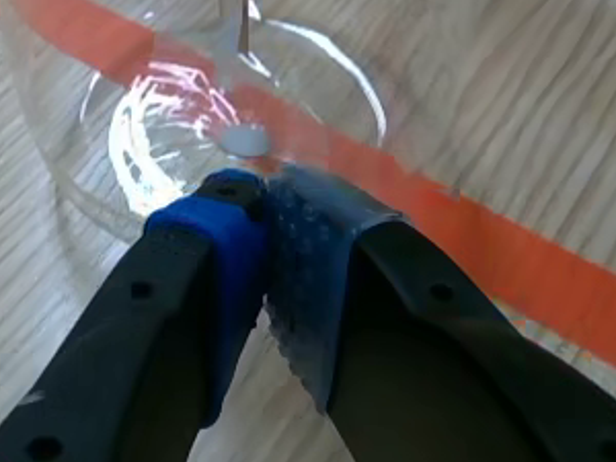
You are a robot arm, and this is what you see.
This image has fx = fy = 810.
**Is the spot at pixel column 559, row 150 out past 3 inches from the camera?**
Yes.

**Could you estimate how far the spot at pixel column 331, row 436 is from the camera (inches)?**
6 inches.

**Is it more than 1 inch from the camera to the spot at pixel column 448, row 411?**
Yes.

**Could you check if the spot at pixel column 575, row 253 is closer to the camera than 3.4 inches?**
No.

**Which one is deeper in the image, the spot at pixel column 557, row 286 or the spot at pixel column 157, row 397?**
The spot at pixel column 557, row 286.

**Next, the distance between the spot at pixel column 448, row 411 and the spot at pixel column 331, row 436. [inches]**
3 inches.

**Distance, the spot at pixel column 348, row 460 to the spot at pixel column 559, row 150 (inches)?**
4 inches.

